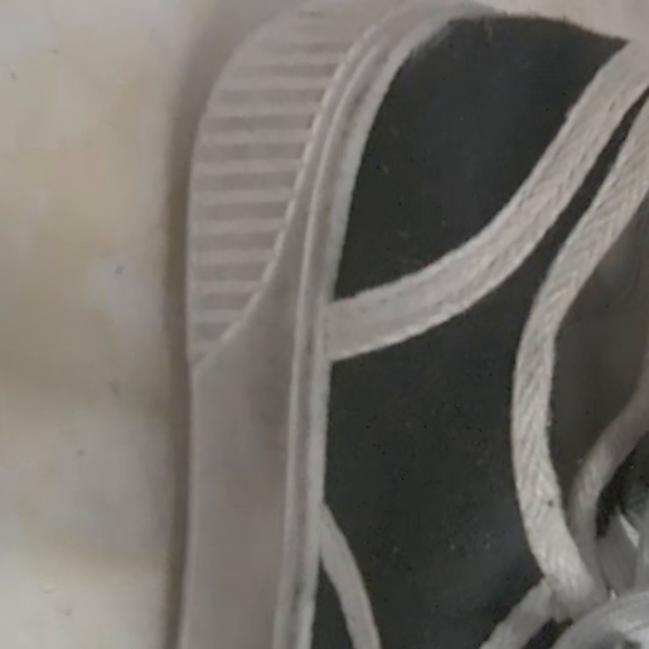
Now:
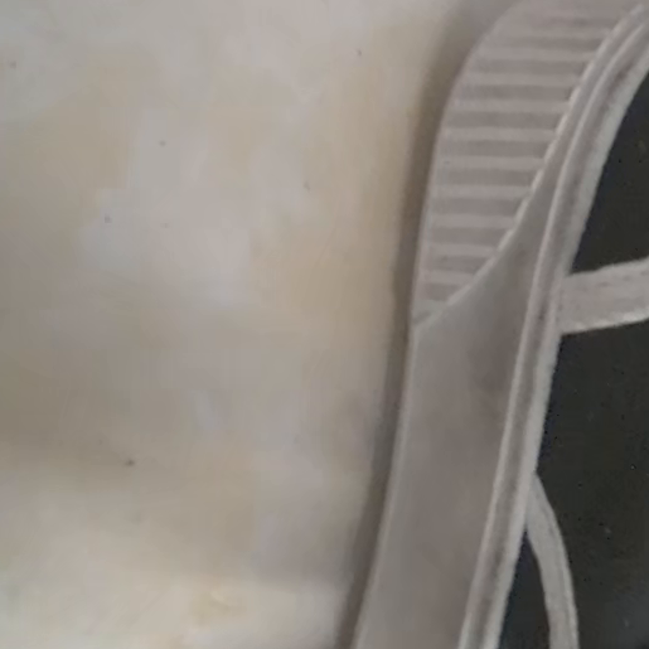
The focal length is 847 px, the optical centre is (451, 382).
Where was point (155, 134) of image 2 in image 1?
out of view
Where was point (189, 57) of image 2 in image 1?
out of view
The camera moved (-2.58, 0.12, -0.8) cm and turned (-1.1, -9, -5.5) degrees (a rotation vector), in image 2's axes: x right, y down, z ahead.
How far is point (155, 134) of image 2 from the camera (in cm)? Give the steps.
Match in image 1: out of view, so can't triangulate
Depth ≈ 12.3 cm
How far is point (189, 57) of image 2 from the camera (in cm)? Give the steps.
Match in image 1: out of view, so can't triangulate
Depth ≈ 12.5 cm
